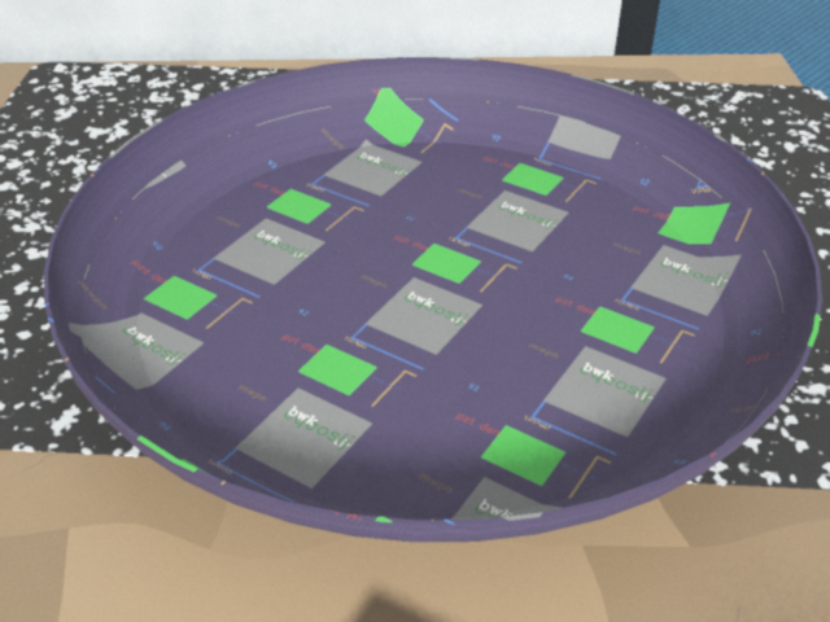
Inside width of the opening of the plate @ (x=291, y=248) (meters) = 0.214
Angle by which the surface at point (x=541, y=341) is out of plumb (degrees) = 90
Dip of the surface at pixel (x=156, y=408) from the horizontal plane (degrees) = 31
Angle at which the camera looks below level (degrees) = 40
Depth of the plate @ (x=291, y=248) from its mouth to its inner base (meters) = 0.024
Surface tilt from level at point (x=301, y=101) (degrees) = 55
